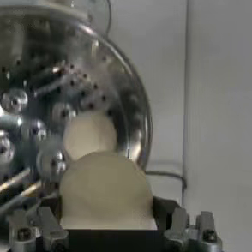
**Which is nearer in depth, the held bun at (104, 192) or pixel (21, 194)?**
The held bun at (104, 192).

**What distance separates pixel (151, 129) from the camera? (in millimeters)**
Around 370 mm.

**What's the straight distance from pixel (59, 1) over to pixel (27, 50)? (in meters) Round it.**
Around 0.23 m.

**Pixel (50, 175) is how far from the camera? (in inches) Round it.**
Around 15 in.

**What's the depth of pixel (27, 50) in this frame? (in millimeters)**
Around 403 mm.

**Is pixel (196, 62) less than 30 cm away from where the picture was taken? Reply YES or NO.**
NO.

